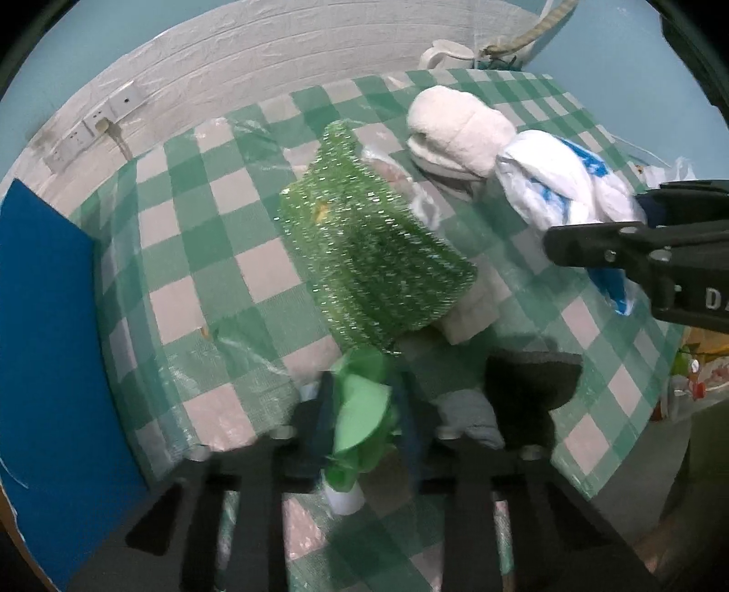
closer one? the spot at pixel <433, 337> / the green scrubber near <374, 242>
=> Going with the green scrubber near <374, 242>.
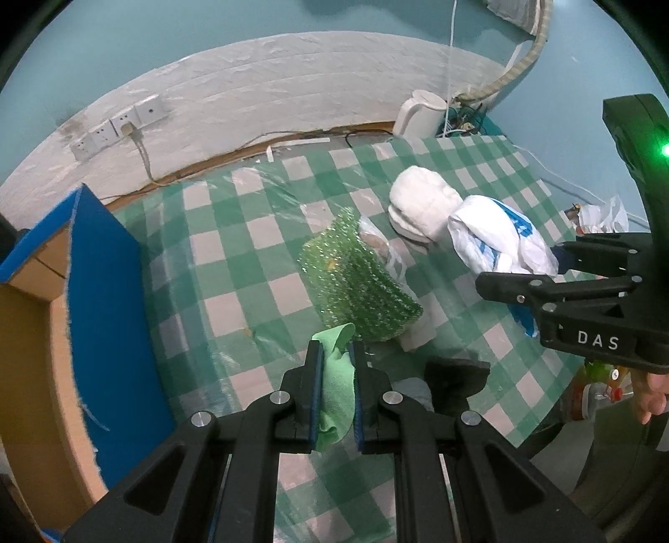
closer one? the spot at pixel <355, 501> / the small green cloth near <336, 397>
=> Going with the small green cloth near <336, 397>.
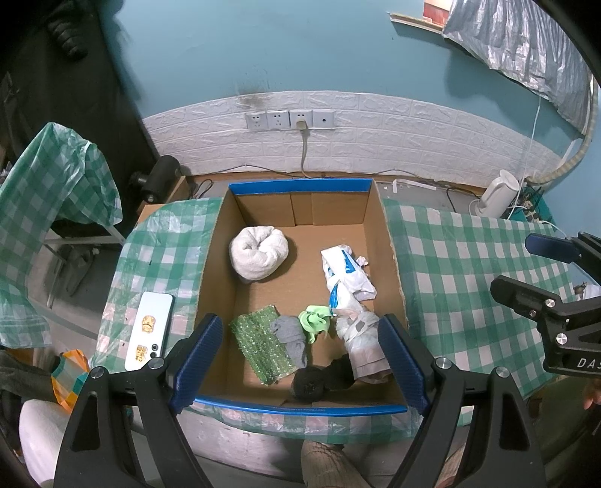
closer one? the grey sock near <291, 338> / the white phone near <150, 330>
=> Going with the grey sock.
